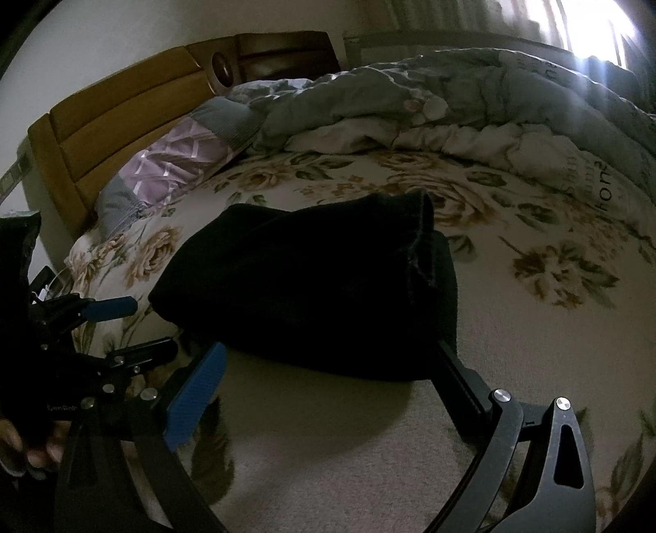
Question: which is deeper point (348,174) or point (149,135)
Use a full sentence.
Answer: Between point (348,174) and point (149,135), the more distant from the lens is point (149,135).

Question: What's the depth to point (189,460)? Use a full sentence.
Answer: Relative to the camera, point (189,460) sits at a depth of 121 mm.

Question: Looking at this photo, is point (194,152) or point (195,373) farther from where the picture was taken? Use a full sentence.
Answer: In this photo, of point (194,152) and point (195,373), the more distant one is point (194,152).

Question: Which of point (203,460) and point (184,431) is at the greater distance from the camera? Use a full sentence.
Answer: Out of point (203,460) and point (184,431), the one further from the camera is point (203,460).

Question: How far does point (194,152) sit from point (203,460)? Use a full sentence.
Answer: The distance from point (203,460) to point (194,152) is 744 mm.

